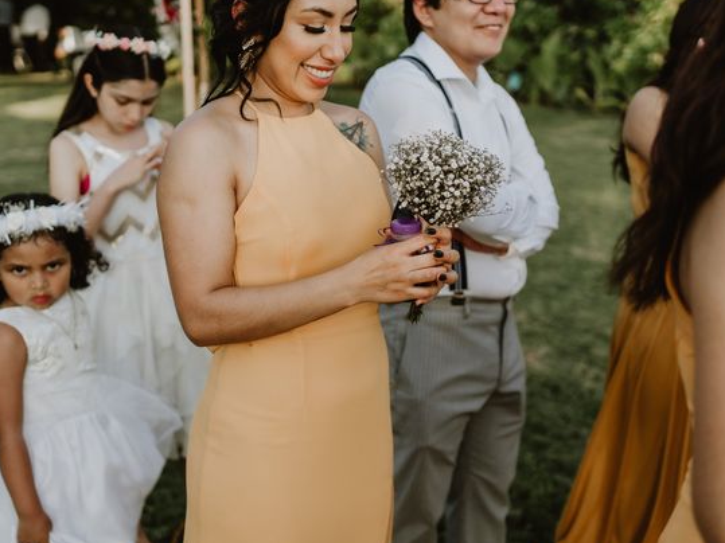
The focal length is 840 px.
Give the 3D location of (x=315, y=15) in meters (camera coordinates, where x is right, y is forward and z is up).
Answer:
(-0.11, 1.99, 0.61)

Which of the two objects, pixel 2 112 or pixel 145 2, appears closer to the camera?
pixel 2 112

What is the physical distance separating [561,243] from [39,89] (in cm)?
1540

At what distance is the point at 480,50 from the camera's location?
2.85m

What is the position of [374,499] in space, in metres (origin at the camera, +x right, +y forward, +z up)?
(0.03, 2.23, -0.60)

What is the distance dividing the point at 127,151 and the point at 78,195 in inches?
12.9

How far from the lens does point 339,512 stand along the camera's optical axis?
2.13 m

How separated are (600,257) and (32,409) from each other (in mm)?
6370

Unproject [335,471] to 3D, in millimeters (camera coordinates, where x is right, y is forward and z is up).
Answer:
(-67, 2117, -499)

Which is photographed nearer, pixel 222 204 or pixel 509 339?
pixel 222 204

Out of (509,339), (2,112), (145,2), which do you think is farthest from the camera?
(145,2)

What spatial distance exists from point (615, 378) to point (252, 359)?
2.02 meters

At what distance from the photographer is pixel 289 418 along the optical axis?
203 cm

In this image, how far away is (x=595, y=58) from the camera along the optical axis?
17457mm

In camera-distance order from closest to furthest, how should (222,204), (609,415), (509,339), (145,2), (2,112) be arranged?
(222,204)
(509,339)
(609,415)
(2,112)
(145,2)

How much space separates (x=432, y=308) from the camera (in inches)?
110

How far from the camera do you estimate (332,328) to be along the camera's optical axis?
6.86ft

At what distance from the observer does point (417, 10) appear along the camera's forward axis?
116 inches

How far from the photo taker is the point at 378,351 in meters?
2.23

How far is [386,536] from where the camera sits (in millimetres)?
2323

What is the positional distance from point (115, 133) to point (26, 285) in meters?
1.24

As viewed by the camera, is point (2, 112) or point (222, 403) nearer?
point (222, 403)

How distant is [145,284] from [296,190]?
2.23 meters
